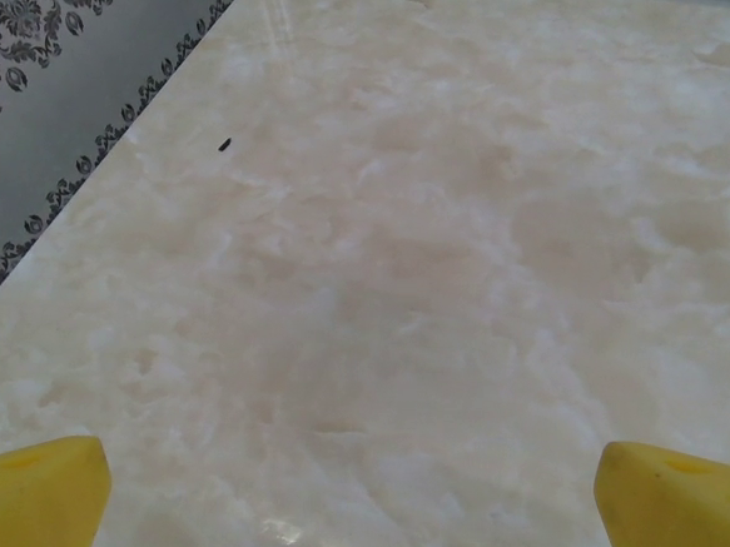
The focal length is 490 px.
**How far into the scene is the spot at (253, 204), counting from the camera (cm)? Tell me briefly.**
From the viewpoint of this photo, the spot at (253, 204) is 29.4 cm away.

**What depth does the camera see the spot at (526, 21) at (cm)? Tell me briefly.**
The spot at (526, 21) sits 36.4 cm from the camera.

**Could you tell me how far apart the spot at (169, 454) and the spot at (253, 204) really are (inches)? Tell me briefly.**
From the spot at (169, 454) to the spot at (253, 204) it is 5.7 in.

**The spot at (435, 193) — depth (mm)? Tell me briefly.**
Along the camera's viewing axis, the spot at (435, 193) is 289 mm out.

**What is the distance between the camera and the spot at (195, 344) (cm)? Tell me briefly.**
The camera is separated from the spot at (195, 344) by 25.0 cm.

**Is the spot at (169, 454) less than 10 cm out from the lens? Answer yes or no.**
no

